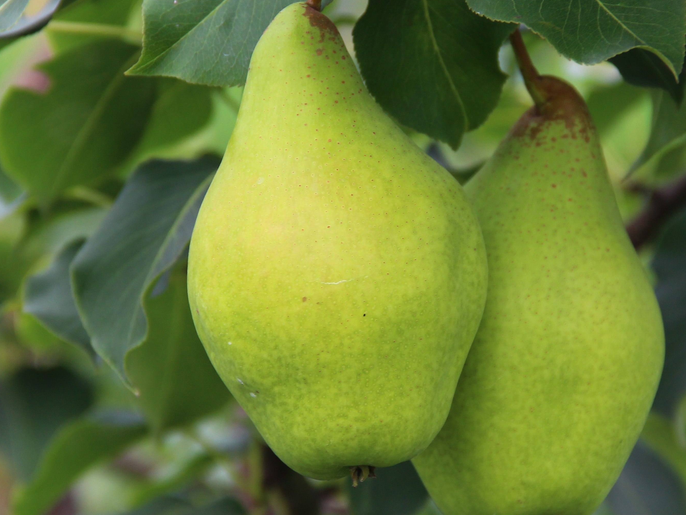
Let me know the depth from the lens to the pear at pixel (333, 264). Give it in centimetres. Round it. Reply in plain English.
Seen from the camera, the pear at pixel (333, 264) lies at a depth of 30 centimetres.
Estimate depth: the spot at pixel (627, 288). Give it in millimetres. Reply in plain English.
Measured from the camera, the spot at pixel (627, 288) is 334 millimetres away.
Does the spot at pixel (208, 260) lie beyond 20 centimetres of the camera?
yes
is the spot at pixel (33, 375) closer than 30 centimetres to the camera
no
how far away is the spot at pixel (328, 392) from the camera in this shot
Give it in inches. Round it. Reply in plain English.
Relative to the camera, the spot at pixel (328, 392) sits at a depth of 12 inches.
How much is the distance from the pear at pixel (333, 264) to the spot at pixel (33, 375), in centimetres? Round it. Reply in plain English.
In the real scene, the pear at pixel (333, 264) and the spot at pixel (33, 375) are separated by 33 centimetres, point to point.
